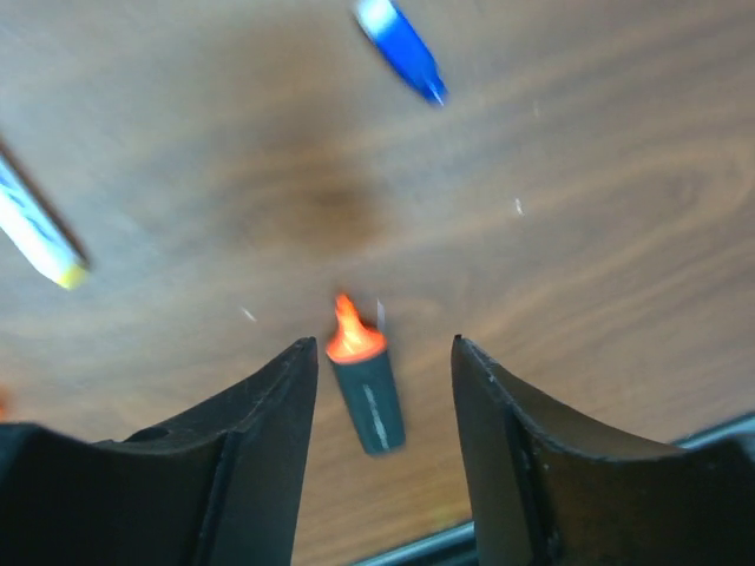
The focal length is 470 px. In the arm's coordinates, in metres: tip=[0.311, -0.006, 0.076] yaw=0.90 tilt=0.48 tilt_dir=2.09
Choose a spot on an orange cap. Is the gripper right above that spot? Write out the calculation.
Orange cap: pixel (358, 342)
Where the gripper would land: (356, 270)
Gap right in the image ≈ -0.001 m
Gap up in the image ≈ -0.030 m
Image right, in the arm's axes = (cos(yaw), sin(yaw)) = (cos(0.90), sin(0.90)) = (0.622, 0.783)
Image up, in the arm's axes = (-sin(yaw), cos(yaw)) = (-0.783, 0.622)
Move = gap right * image right + gap up * image up = -0.001 * (0.622, 0.783) + (-0.030) * (-0.783, 0.622) = (0.023, -0.019) m
New position = tip + move = (0.311, -0.006) + (0.023, -0.019) = (0.334, -0.025) m
Distance to move = sqrt(0.023^2 + (-0.019)^2) = 0.030 m
Lined up (within 0.02 m)? 0.030 >= 0.02, so no
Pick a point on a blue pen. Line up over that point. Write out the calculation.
Blue pen: pixel (386, 26)
Where the gripper would land: (356, 270)
Gap right in the image ≈ 0.011 m
Gap up in the image ≈ 0.094 m
Image right, in the arm's axes = (cos(yaw), sin(yaw)) = (cos(0.90), sin(0.90)) = (0.622, 0.783)
Image up, in the arm's axes = (-sin(yaw), cos(yaw)) = (-0.783, 0.622)
Move = gap right * image right + gap up * image up = 0.011 * (0.622, 0.783) + 0.094 * (-0.783, 0.622) = (-0.067, 0.067) m
New position = tip + move = (0.311, -0.006) + (-0.067, 0.067) = (0.244, 0.061) m
Distance to move = sqrt((-0.067)^2 + 0.067^2) = 0.095 m
Lined up to begin with (within 0.02 m)? 0.095 >= 0.02, so no
